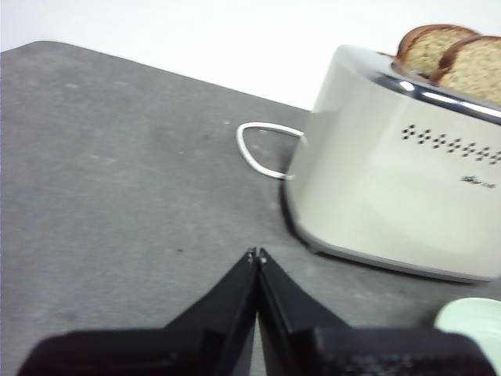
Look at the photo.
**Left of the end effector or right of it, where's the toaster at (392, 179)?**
Right, that's it.

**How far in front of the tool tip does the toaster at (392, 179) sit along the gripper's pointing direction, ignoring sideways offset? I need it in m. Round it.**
I'd say 0.17 meters.

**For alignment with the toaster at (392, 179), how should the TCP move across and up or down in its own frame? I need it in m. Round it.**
Move 0.12 meters right and 0.03 meters down.

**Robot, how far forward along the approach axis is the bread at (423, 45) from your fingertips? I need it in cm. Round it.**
About 26 centimeters, forward only.

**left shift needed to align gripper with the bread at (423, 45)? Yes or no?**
no

